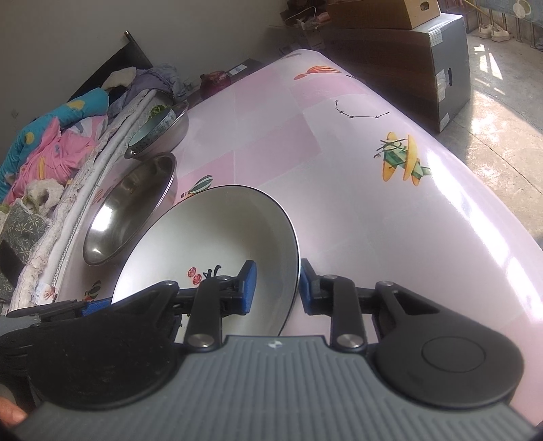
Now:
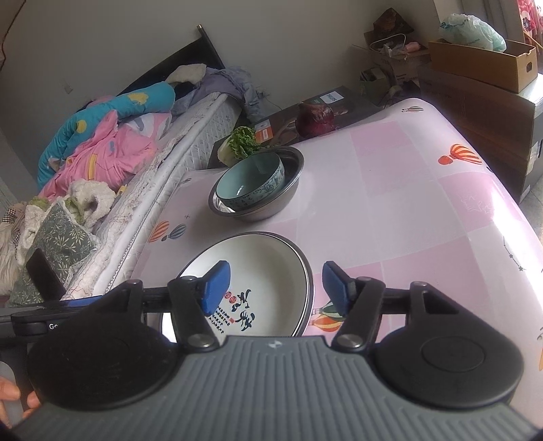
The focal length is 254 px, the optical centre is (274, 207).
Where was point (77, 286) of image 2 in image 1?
[34, 255]
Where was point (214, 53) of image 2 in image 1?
[142, 55]
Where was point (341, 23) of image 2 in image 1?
[257, 7]
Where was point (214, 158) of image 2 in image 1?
hidden
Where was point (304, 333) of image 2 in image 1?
[177, 209]
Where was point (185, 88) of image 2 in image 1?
[118, 91]
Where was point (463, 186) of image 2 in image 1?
[309, 87]
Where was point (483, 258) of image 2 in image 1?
[316, 121]
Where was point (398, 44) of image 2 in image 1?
[311, 16]
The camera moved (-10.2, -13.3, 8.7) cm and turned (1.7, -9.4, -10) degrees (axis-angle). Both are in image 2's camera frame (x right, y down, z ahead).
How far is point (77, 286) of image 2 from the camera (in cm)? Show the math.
In image 1: (34, 255)
Lens distortion: too large to triangulate
Estimated depth: about 39.4 cm
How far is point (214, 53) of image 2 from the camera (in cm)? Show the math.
In image 1: (142, 55)
Lens distortion: too large to triangulate
Estimated depth: about 157.7 cm
